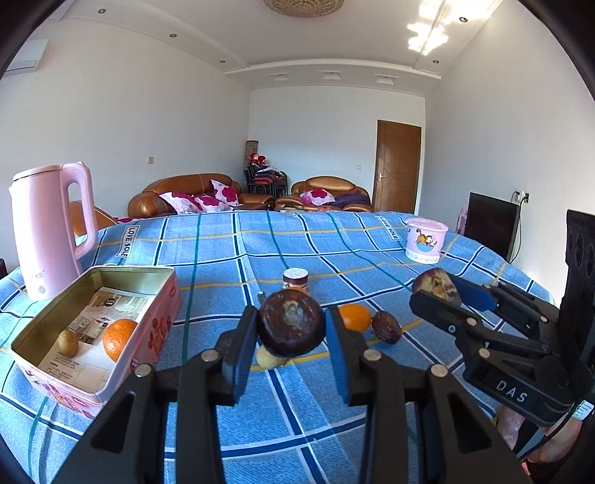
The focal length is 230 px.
Depth-wise, which is further back, the point at [311, 427] or the point at [325, 263]?
Answer: the point at [325, 263]
How long would a straight line from the point at [287, 150] to the point at [325, 263] be? No need to be exact. Don't use digits.
Answer: four hundred thirty-two centimetres
Estimate the camera's range to the point at [428, 234]. No need to be exact. Don't use digits.
Answer: forty-one centimetres
Estimate the distance from the camera to the point at [473, 326]. No need to be exact. Don't use digits.
Answer: nine centimetres
What is the distance between the camera and the point at [322, 131]? No need to be exact. Don't use digits.
Answer: three hundred ninety-one centimetres
